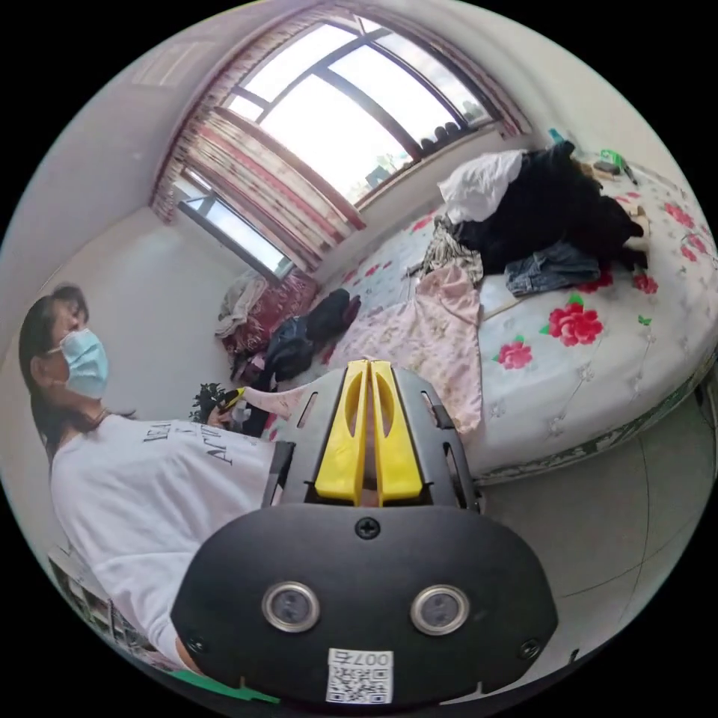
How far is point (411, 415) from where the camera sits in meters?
0.083

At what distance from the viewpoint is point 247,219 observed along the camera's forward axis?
4.935 ft

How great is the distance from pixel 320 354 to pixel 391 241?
1.099m

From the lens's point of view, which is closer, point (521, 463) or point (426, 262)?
point (521, 463)

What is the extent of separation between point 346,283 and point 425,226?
2.441 ft

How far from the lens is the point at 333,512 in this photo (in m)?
0.048

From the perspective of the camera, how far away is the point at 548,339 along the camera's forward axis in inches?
13.73

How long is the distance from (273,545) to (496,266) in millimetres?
780

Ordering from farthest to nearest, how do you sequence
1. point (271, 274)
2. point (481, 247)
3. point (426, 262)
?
1. point (271, 274)
2. point (426, 262)
3. point (481, 247)

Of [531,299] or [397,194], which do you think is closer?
[531,299]

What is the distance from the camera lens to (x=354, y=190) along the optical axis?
149.1 centimetres

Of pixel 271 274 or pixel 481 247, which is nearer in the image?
pixel 481 247

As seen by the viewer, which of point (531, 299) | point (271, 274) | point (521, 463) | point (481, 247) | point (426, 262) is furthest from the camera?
point (271, 274)

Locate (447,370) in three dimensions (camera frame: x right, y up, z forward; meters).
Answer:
(0.224, -0.008, 0.512)

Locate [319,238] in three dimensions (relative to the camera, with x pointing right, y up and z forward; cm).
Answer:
(-37.2, 118.9, 171.9)

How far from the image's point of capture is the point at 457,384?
46.8 cm

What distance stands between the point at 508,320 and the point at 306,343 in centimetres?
101.0

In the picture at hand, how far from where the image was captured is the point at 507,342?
425 millimetres

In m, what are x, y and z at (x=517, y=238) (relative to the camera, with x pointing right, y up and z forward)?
(0.446, 0.363, 0.432)

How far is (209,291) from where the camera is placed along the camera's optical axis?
1730mm

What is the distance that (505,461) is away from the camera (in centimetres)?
32.9

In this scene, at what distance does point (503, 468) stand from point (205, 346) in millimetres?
2155

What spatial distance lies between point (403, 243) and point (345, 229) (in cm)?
65.7
